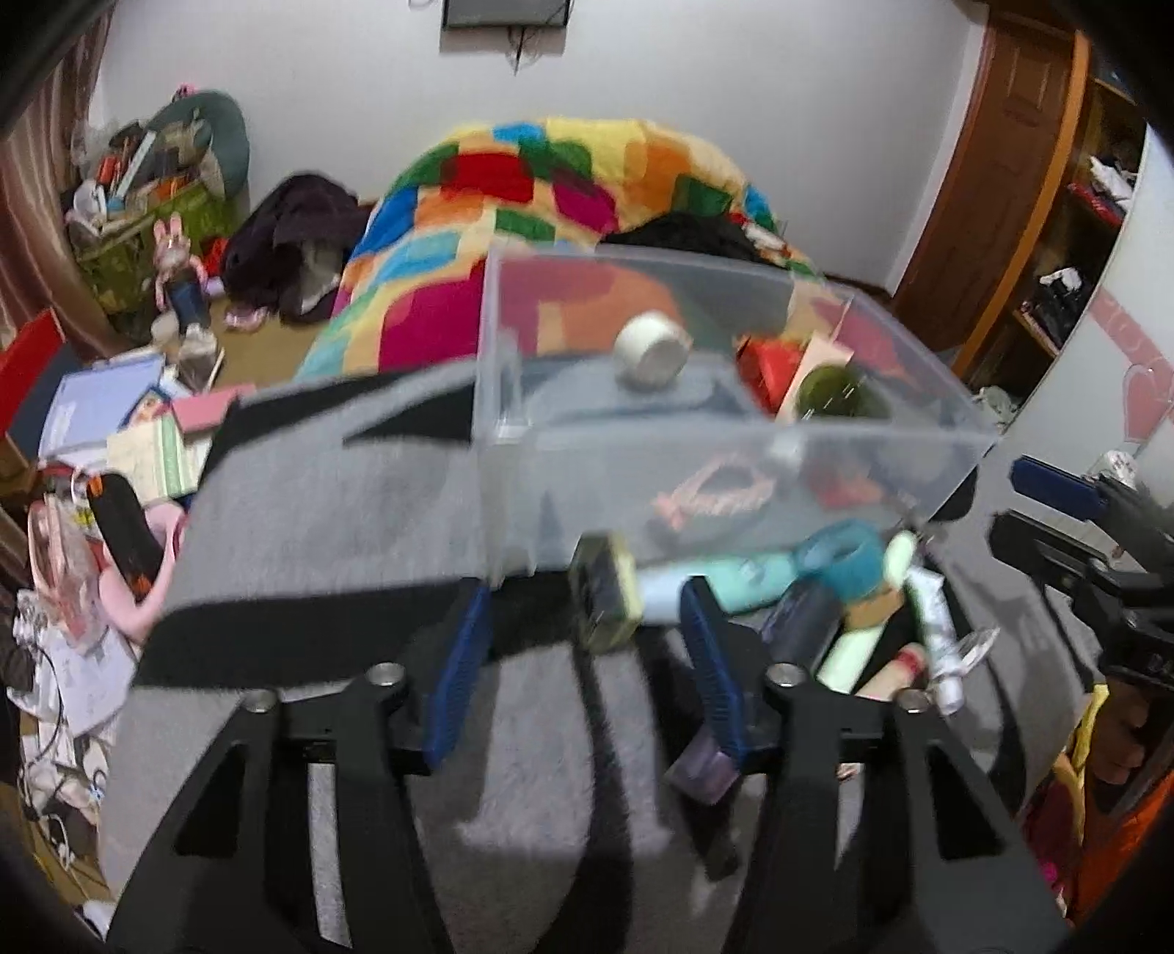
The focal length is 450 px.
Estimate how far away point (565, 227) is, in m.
0.660
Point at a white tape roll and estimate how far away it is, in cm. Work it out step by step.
Pixel: (651, 354)
Edge pixels: (619, 331), (679, 372)
Span in pixels = sqrt((679 - 619)^2 + (372 - 331)^2) = 73 px
True span ≈ 4.4 cm
Depth = focal length * true span / span in pixels = 450 * 4.4 / 73 = 27.1 cm
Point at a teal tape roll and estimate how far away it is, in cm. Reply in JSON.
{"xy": [844, 561], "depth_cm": 14.9}
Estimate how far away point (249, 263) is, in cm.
59.4
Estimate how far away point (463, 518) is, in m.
0.184
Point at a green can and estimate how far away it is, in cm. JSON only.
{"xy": [836, 394], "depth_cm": 20.1}
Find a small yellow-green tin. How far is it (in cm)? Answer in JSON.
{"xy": [605, 598], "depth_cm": 14.1}
